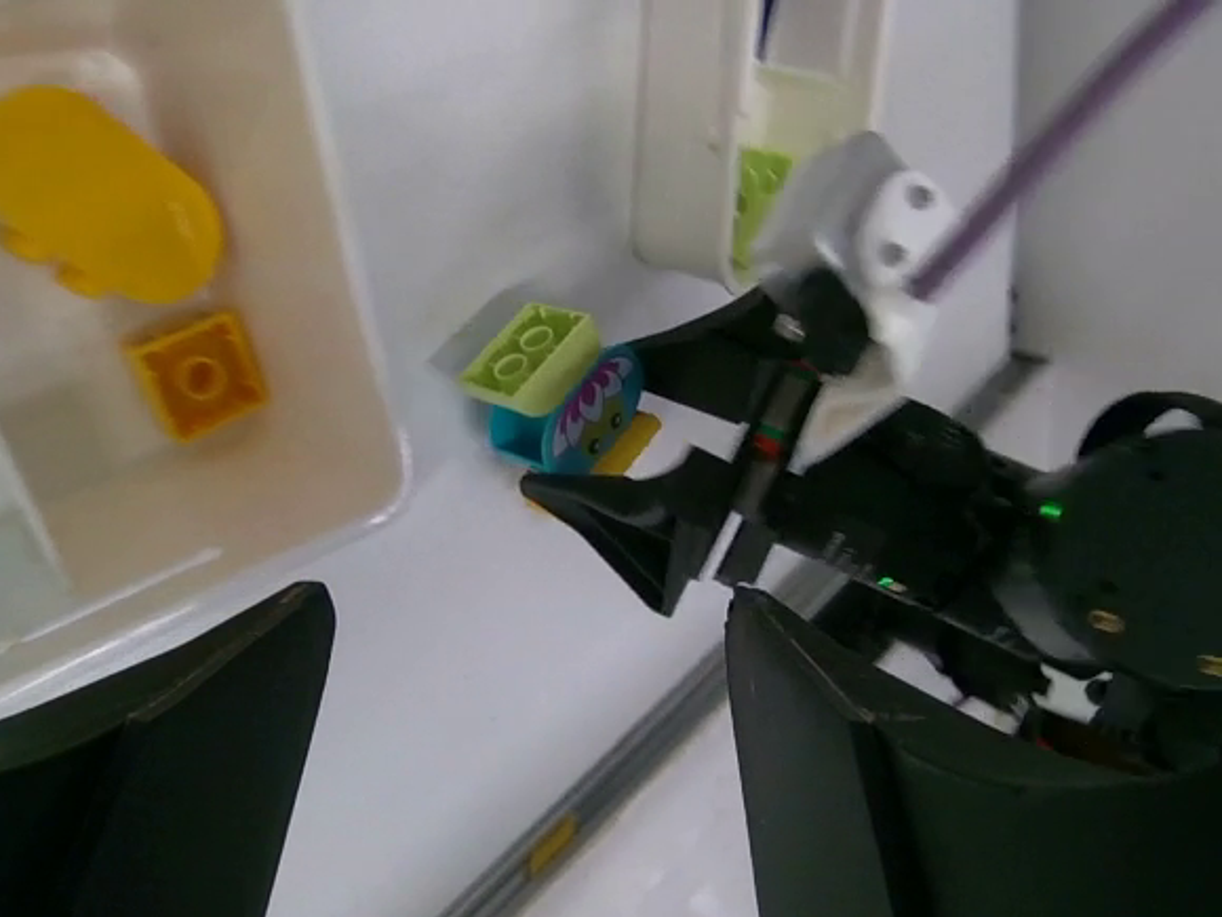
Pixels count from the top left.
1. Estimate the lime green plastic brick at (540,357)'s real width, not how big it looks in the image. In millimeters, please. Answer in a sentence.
The breadth of the lime green plastic brick at (540,357) is about 48 mm.
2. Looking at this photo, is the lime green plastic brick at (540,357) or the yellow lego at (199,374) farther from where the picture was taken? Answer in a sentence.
Of the lime green plastic brick at (540,357) and the yellow lego at (199,374), the more remote from the camera is the lime green plastic brick.
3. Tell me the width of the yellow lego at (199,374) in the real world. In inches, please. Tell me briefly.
The yellow lego at (199,374) is approximately 1.3 in in width.
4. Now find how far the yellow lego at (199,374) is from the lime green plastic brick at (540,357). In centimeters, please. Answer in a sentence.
A straight line from the lime green plastic brick at (540,357) to the yellow lego at (199,374) would be 12.1 cm long.
